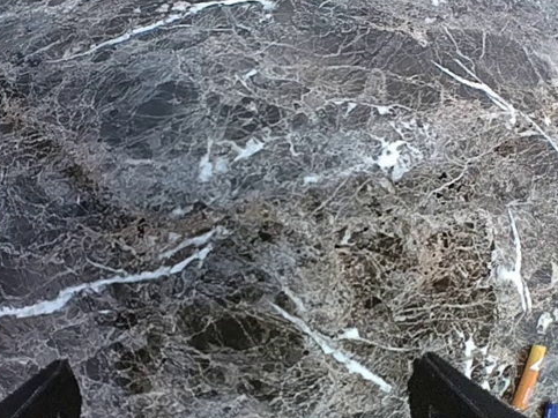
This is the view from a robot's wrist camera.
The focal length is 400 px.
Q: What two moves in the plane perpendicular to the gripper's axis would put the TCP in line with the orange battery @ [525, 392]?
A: right 17.8 cm / down 10.9 cm
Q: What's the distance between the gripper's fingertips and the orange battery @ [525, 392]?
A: 21.3 cm
